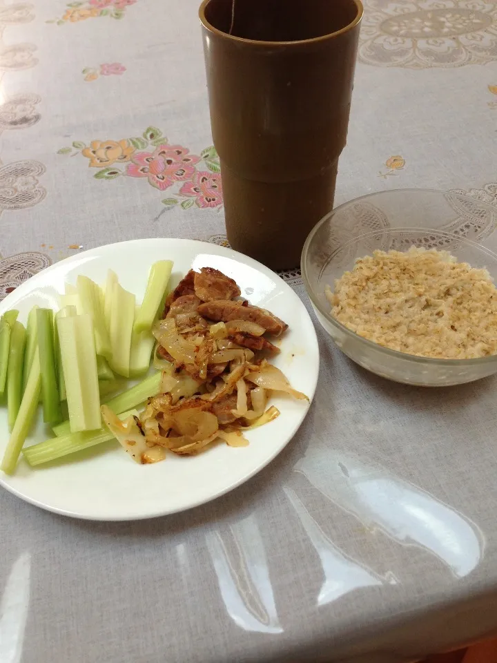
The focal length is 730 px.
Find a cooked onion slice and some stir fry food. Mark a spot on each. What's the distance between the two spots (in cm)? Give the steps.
Cooked onion slice: at (130, 437), depth ≈ 44.6 cm
Stir fry food: at (206, 372), depth ≈ 47.6 cm
Gap across the image ≈ 5.8 cm
Depth gap = 47.6 - 44.6 = 3.0 cm
Distance = √(gap across the image² + depth gap²) = √(5.8² + 3.0²) = 6.5 cm
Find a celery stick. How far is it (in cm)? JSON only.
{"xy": [79, 371], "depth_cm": 46.8}
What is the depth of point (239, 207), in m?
0.55
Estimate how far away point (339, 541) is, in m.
0.42
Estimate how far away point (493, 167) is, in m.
0.65
